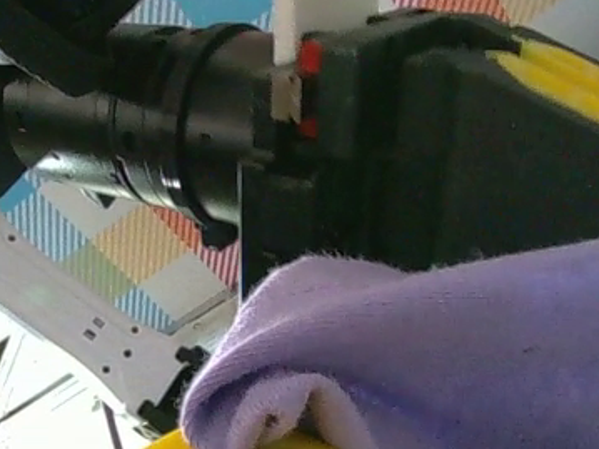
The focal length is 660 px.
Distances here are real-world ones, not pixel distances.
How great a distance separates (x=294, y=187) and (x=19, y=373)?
1045 mm

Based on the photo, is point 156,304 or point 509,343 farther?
point 156,304

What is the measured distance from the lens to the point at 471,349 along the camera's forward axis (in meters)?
0.088

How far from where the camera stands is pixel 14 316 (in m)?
0.435

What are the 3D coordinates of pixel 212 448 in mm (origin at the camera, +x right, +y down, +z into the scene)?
(-10, 26, 75)

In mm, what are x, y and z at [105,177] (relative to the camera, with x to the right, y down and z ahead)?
(-59, -14, 195)

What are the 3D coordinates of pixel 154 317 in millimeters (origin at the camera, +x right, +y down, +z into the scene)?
(-187, 121, 832)

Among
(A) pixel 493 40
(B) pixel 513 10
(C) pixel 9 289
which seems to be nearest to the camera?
(A) pixel 493 40

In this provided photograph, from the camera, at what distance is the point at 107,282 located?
797 mm

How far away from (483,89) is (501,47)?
1.61 inches

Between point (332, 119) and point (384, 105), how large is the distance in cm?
1.1

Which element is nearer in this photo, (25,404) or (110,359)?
(110,359)

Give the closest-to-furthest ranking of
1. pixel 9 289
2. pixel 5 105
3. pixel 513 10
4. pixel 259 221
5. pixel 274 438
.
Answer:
pixel 274 438 → pixel 259 221 → pixel 5 105 → pixel 9 289 → pixel 513 10

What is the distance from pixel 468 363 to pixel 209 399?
0.114 feet

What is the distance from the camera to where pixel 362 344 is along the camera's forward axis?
0.269 ft

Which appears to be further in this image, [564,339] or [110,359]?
[110,359]

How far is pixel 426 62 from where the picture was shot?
0.133m

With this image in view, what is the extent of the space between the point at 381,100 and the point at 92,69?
0.277ft

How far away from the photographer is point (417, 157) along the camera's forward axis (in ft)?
0.456

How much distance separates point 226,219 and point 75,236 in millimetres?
631

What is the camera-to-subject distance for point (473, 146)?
0.131 m

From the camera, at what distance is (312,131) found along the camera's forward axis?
0.449ft

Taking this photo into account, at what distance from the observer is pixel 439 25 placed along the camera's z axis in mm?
157
